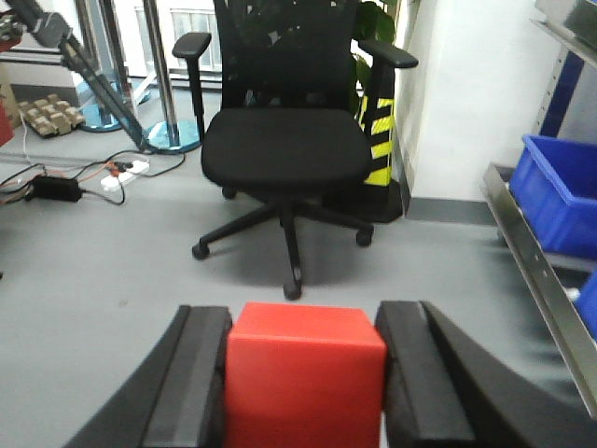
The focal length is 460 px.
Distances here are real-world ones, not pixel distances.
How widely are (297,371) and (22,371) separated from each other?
4.651ft

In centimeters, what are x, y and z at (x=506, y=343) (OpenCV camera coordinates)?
(59.9, 39.7, 132.8)

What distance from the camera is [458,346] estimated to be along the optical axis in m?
0.09

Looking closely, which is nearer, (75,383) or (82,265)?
(75,383)

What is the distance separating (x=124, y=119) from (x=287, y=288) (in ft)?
3.59

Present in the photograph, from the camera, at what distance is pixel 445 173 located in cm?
168.5

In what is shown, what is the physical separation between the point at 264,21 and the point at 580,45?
0.89 m

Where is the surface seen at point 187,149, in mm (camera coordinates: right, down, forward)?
(-535, -274, 2208)

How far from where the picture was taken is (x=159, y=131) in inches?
90.33

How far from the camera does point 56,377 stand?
121.6cm

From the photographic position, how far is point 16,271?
1538mm

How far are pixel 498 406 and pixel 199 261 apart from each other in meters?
1.57

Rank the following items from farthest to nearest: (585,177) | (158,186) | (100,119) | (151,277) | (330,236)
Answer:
1. (100,119)
2. (158,186)
3. (330,236)
4. (151,277)
5. (585,177)

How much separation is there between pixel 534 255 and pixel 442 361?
3.992ft

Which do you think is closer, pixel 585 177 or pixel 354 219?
pixel 585 177

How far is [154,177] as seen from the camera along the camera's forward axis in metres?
2.02

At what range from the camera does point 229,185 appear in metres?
1.24

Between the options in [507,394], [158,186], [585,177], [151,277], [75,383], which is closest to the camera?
[507,394]

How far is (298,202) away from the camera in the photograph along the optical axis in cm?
163.2

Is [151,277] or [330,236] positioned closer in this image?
[151,277]

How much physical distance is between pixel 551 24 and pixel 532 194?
1.487 ft

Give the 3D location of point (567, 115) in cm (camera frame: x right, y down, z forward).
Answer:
(89.6, -30.5, 154.1)

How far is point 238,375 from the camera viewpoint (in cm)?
9.3
